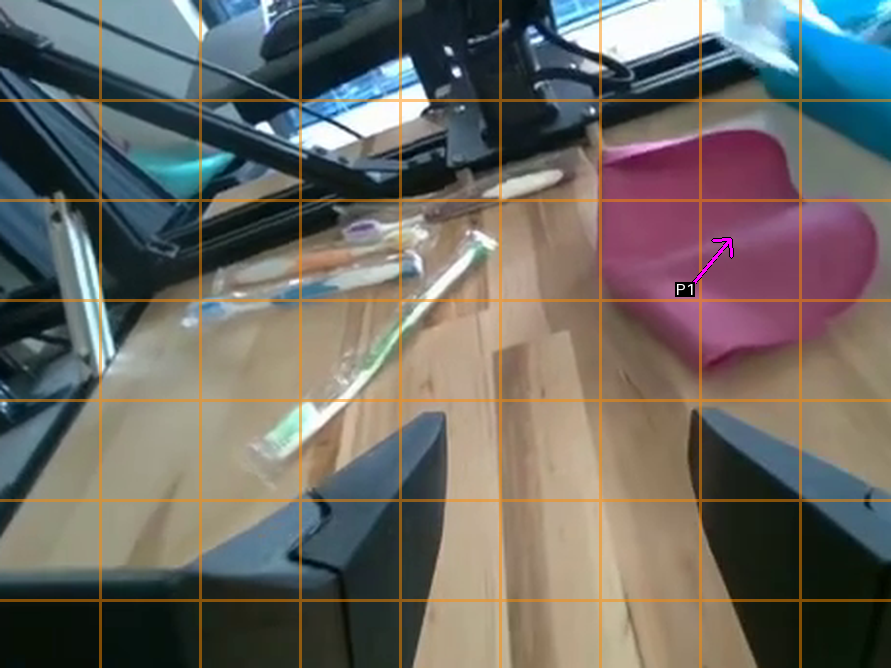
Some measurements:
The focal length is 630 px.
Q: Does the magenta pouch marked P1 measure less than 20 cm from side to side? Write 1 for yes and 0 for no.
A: 1
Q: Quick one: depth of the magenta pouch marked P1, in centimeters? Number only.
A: 31.0
